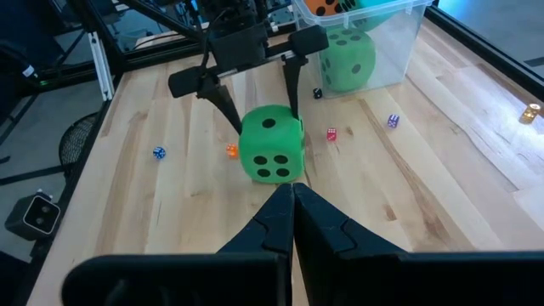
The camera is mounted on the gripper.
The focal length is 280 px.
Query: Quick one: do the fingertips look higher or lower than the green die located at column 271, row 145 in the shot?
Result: Lower.
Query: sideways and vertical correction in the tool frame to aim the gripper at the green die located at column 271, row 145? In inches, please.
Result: Left by 0.4 in, then down by 2.2 in.
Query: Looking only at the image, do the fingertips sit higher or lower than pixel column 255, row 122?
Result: Lower.
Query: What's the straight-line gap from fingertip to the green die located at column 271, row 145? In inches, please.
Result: 8.8 in.
